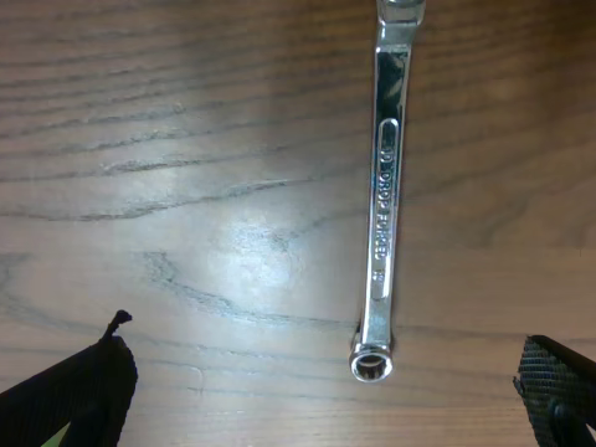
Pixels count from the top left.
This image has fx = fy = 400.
Q: Is the camera more than 250 mm away from the spot at x=224, y=252? (yes/no)
A: No
Q: Checking: how far is the spot at x=261, y=358 from my camera right now?
A: About 188 mm
Q: Is the spot at x=559, y=219 nearer to the point the photo was taken from than the spot at x=555, y=353? (yes/no)
A: No
Q: Which is closest to the camera between the spot at x=265, y=302 and the spot at x=388, y=231?
A: The spot at x=388, y=231
Q: i need the depth for the spot at x=471, y=85
A: About 121 mm
Q: Tell me the distance between the spot at x=471, y=85 and the spot at x=388, y=231.
A: About 57 mm
Q: The spot at x=555, y=353 to the spot at x=261, y=358, how far?
A: About 134 mm
